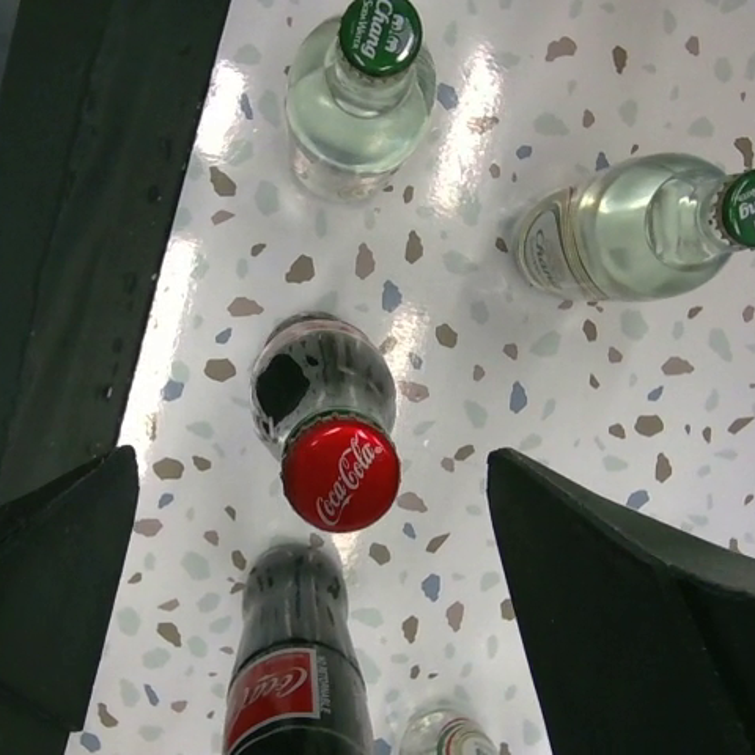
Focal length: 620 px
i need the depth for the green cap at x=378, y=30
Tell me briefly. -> 7.8 inches or so.
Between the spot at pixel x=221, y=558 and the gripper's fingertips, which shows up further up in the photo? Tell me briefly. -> In the photo, the gripper's fingertips appear further up.
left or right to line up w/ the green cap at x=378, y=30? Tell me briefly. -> Hmm, right.
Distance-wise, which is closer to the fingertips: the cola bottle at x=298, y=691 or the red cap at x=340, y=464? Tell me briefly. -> Looks like the red cap.
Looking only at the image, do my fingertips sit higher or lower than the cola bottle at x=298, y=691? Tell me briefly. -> The fingertips are higher in the image.
